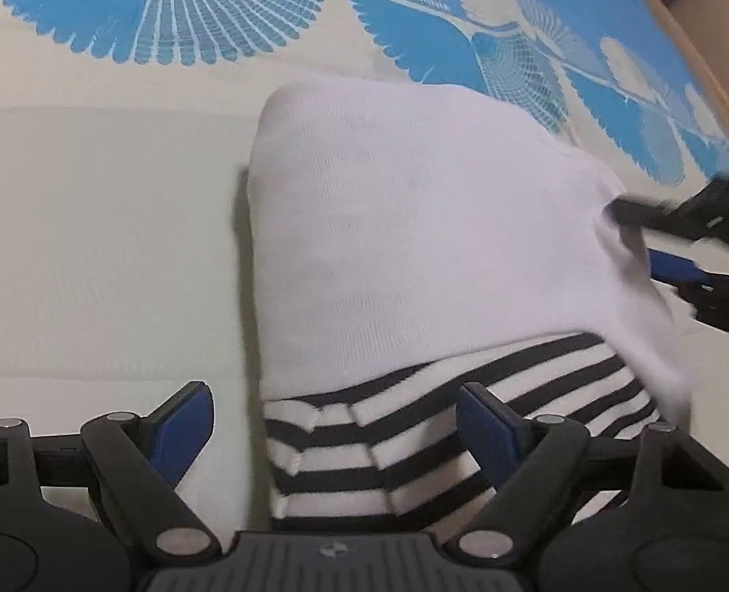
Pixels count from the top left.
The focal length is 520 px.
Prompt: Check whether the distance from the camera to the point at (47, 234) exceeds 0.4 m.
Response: no

